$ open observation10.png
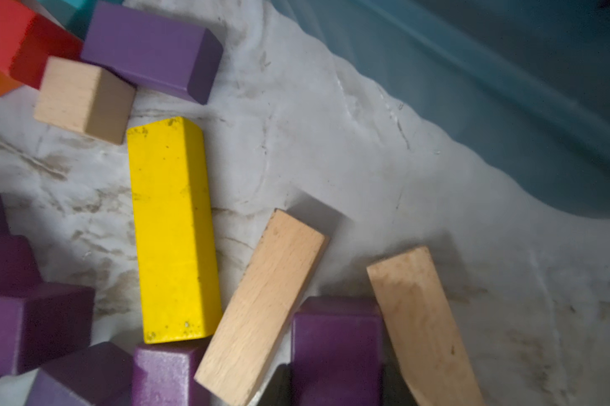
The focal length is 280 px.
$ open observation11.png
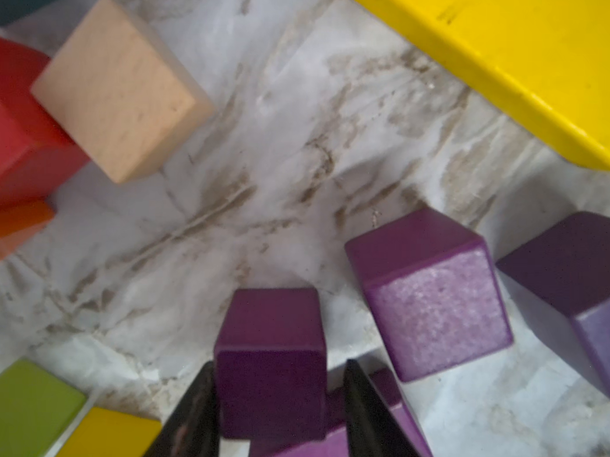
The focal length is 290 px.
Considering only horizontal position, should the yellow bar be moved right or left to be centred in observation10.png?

Right.

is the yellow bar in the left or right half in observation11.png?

Right.

